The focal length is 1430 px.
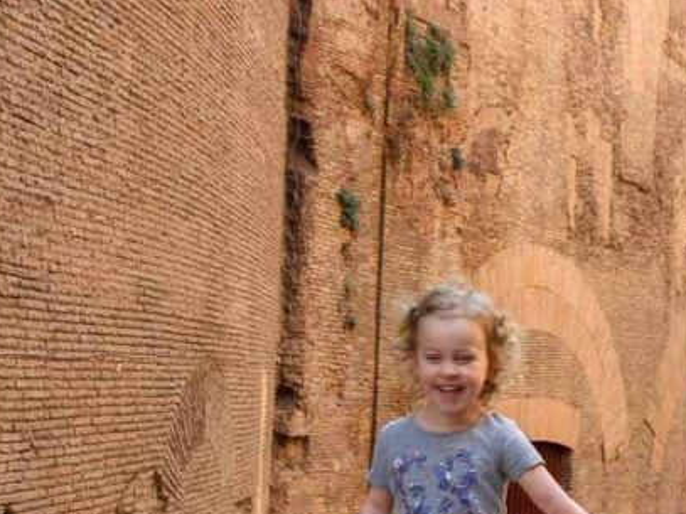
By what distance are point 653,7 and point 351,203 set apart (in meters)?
5.67

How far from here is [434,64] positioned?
8883 mm

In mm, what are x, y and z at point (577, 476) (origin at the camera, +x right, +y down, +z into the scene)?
(1850, 1728, 11181)

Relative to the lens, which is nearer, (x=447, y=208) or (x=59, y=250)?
(x=59, y=250)

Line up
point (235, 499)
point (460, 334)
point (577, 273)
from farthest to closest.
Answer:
point (577, 273) > point (235, 499) > point (460, 334)

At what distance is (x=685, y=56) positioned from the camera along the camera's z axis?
13.6 meters

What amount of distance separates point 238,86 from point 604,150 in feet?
19.1

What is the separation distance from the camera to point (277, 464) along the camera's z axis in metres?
7.59

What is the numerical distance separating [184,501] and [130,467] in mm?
636

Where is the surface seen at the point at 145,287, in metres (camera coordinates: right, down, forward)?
(-0.75, 0.12, 5.46)

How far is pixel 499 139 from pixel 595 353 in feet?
8.09

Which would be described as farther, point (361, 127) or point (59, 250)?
point (361, 127)

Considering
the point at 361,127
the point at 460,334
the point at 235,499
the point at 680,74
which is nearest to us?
the point at 460,334

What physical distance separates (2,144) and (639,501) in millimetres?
9275

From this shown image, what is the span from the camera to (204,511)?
6.19 meters

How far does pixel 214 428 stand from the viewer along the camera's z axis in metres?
6.31

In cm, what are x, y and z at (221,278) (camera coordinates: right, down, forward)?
(-53, 10, 631)

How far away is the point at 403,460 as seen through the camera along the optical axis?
323 centimetres

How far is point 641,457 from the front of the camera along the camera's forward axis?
12.6m

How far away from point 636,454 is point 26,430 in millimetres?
8747

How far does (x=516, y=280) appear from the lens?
10157 mm

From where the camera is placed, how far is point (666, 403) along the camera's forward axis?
43.2ft

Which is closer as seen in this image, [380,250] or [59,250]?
[59,250]
